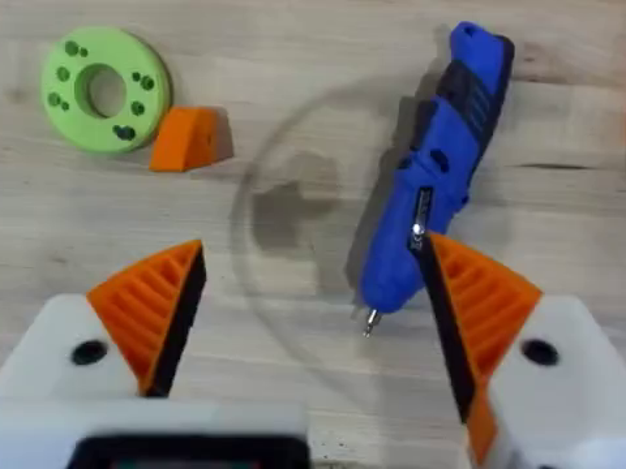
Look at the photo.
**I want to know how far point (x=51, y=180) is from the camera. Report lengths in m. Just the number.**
0.369

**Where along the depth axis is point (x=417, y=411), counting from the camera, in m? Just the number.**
0.404

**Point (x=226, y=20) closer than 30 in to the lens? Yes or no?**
yes

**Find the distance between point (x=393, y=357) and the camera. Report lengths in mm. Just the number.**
395

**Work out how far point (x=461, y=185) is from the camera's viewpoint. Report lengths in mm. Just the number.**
327

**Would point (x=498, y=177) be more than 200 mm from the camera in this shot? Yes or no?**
yes

